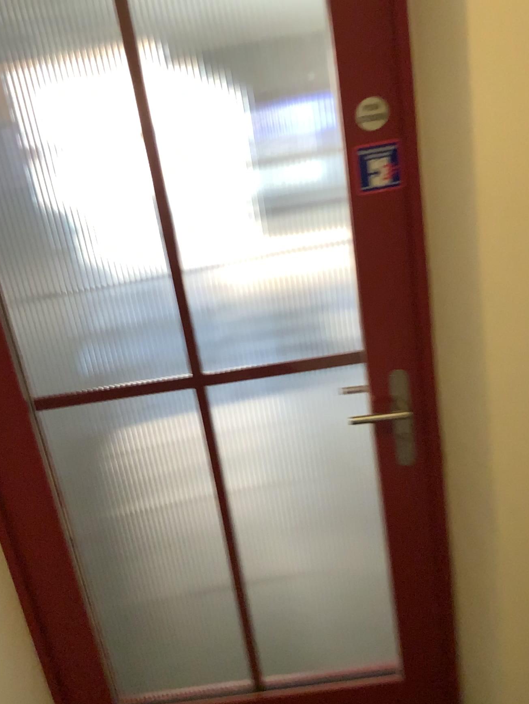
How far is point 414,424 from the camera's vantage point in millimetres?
1416

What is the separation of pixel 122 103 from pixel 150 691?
5.60 ft

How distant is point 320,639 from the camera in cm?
215

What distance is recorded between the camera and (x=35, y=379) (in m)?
1.43

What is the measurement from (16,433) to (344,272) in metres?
0.80

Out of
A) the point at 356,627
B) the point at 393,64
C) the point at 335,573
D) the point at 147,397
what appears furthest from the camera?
the point at 335,573

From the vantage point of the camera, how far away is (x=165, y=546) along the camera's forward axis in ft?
8.98

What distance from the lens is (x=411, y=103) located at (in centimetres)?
120

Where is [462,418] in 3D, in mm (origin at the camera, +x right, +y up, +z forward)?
(358, -120, 1157)

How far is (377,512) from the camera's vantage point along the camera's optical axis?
2.63m

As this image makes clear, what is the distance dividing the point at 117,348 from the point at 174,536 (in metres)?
1.52

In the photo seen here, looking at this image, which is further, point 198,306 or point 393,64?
point 198,306

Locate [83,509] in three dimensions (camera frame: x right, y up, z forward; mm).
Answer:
(-758, -662, 2683)

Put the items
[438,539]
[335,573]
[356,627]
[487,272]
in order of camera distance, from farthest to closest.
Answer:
[335,573] > [356,627] > [438,539] > [487,272]

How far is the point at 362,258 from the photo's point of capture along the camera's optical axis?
1.31 meters

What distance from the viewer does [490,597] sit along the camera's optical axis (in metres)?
1.19

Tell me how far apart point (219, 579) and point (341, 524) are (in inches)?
22.5

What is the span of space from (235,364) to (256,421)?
1.73 meters

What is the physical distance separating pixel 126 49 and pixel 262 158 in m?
0.33

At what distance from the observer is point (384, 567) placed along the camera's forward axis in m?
2.43

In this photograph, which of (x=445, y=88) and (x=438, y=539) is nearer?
(x=445, y=88)

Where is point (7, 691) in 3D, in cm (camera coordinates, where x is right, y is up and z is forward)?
(-56, -74, 140)

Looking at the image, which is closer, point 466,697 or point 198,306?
point 198,306
